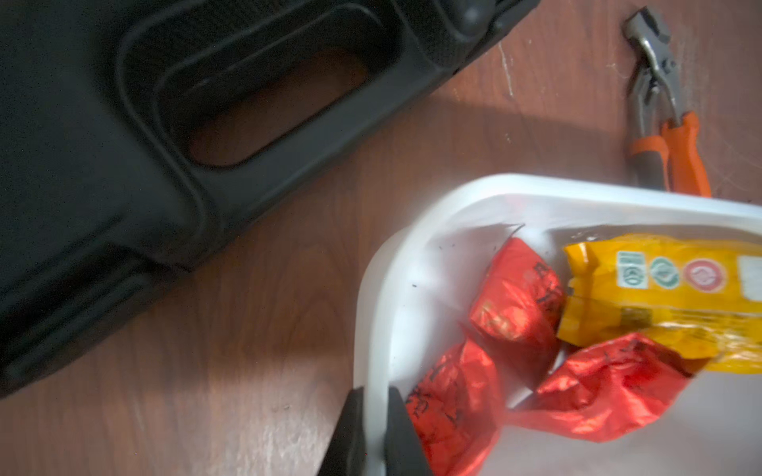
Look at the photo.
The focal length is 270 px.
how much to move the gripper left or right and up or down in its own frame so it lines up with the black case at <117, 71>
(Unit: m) Move 0.056m left and 0.093m up.
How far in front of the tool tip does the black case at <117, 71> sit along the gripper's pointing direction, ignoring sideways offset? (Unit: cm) 0.6cm along the approach axis.
